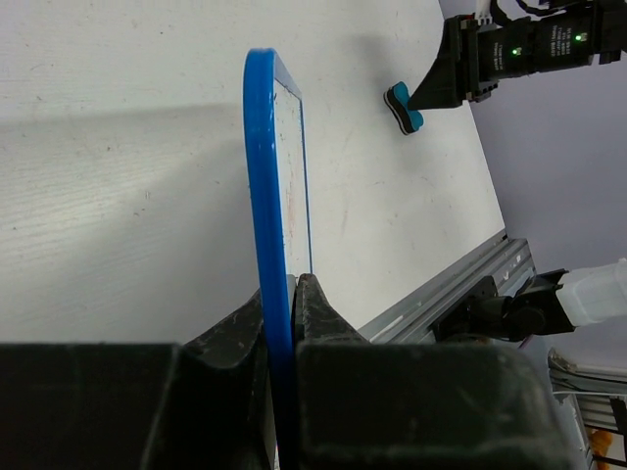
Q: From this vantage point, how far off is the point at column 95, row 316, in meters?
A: 0.277 meters
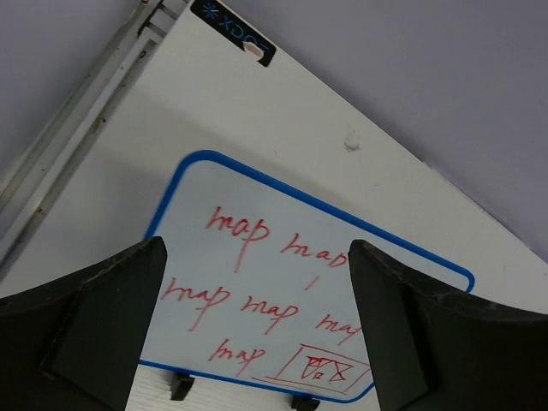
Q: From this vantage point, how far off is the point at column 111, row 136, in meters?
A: 0.333 meters
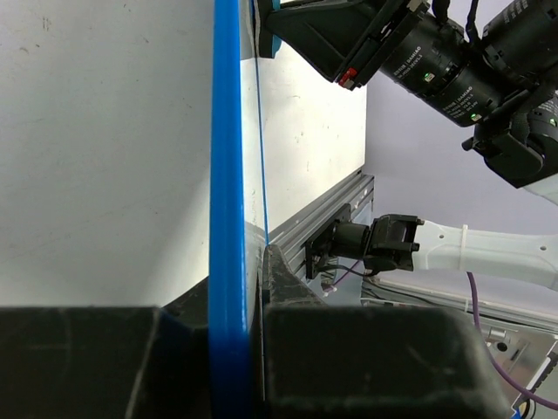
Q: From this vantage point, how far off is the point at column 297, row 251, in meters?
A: 0.507 meters
